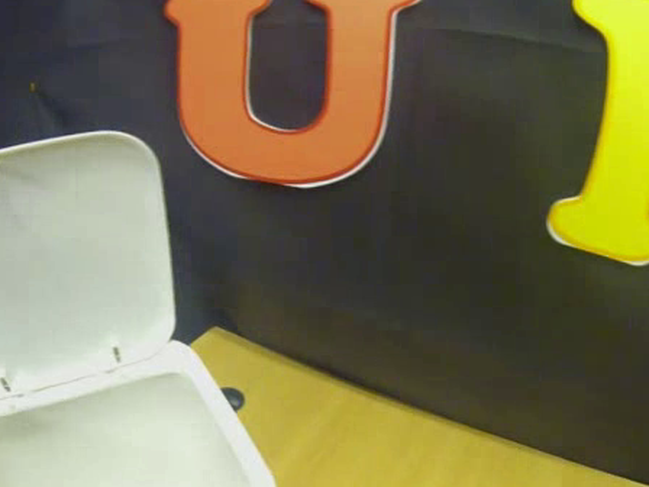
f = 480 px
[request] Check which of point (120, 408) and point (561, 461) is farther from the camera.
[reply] I'd go with point (561, 461).
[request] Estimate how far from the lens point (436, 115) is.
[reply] 46.1cm.
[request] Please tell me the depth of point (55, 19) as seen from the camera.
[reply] I'd say 58.1cm.
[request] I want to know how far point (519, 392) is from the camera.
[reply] 52.5cm, roughly.
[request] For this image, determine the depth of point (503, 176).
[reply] 44.9cm from the camera.
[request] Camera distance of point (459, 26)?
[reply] 41.8cm from the camera.
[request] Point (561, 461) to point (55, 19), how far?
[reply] About 107.0cm, straight-line.
